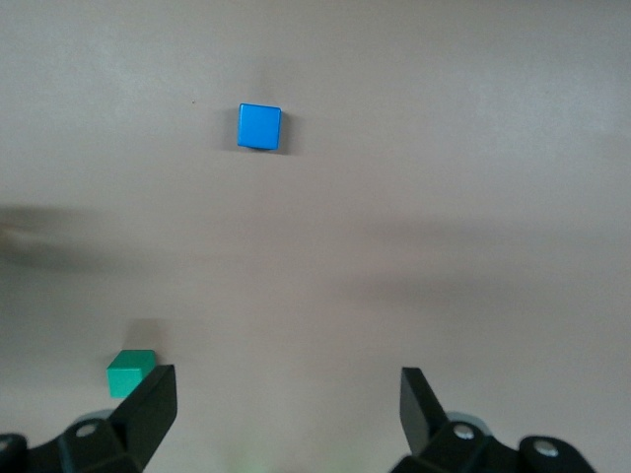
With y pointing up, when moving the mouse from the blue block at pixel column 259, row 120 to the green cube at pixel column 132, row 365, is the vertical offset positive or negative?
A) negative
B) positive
A) negative
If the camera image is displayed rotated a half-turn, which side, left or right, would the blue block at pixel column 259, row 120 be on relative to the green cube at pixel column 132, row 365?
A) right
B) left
B) left
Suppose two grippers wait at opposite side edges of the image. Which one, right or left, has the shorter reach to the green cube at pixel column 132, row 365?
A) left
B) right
A) left
